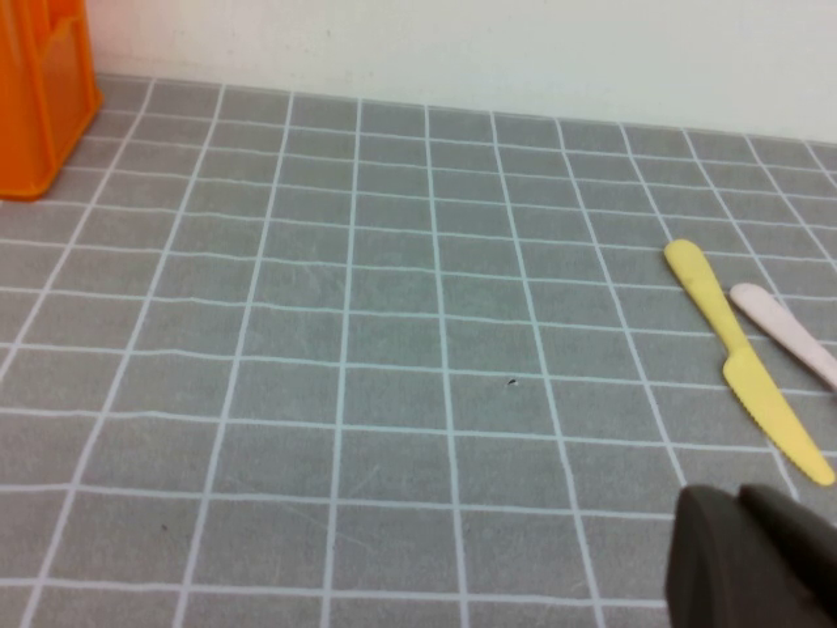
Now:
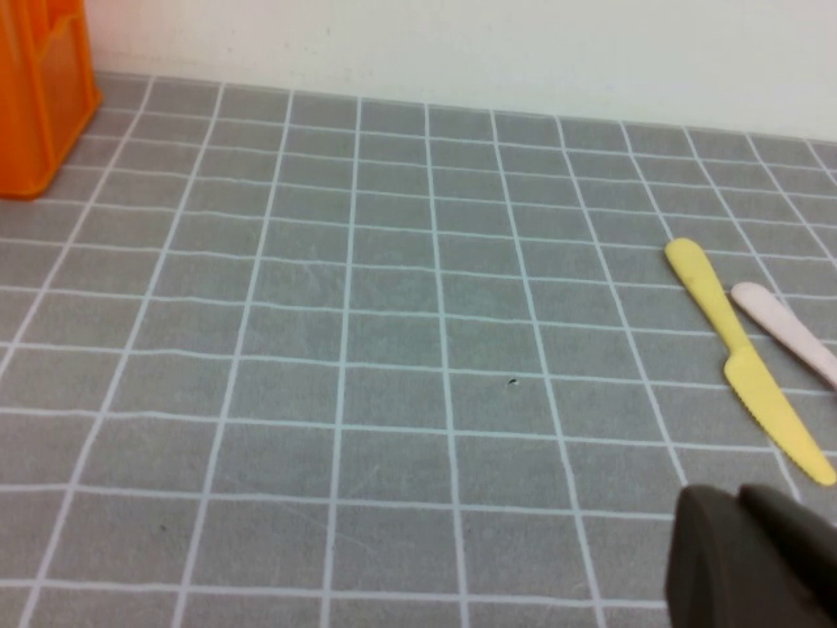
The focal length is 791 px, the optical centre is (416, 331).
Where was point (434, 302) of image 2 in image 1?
[434, 303]
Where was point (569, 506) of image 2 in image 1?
[568, 506]
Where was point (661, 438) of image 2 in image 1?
[660, 439]
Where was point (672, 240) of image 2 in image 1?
[672, 241]
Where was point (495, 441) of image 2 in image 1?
[494, 441]
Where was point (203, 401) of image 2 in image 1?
[204, 401]
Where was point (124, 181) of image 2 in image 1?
[126, 182]
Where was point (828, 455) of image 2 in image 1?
[826, 456]
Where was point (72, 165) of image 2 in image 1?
[73, 166]
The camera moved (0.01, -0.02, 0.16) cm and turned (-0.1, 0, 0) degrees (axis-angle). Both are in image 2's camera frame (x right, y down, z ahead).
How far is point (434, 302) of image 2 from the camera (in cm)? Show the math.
Match in image 1: (434, 303)
Lens distortion: small
Corrected for the turn = (434, 303) rotated by (0.1, 0, 0) degrees = (434, 302)
Shift in x = 434 - 434 = 0 px, too small to triangulate
Depth by eye ≈ 41.7 cm
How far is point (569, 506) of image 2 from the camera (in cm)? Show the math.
Match in image 1: (568, 506)
Lens distortion: small
Corrected for the turn = (568, 506) rotated by (0.1, 0, 0) degrees = (568, 505)
Shift in x = 568 - 569 = -1 px, too small to triangulate
Depth by eye ≈ 33.2 cm
